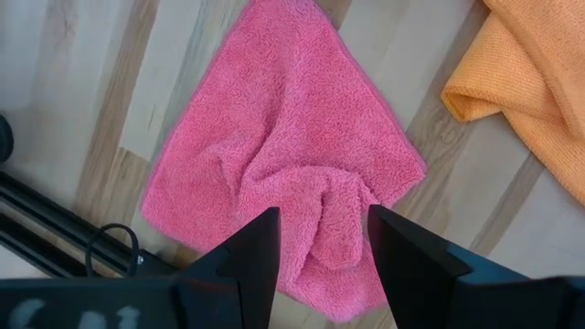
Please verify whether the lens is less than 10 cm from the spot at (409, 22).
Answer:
No
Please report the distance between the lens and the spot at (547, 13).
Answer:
19 cm
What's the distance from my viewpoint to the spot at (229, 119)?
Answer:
28 cm
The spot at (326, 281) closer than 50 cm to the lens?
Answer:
Yes
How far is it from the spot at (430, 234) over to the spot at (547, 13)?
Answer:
21 cm
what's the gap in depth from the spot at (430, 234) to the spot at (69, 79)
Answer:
24 cm
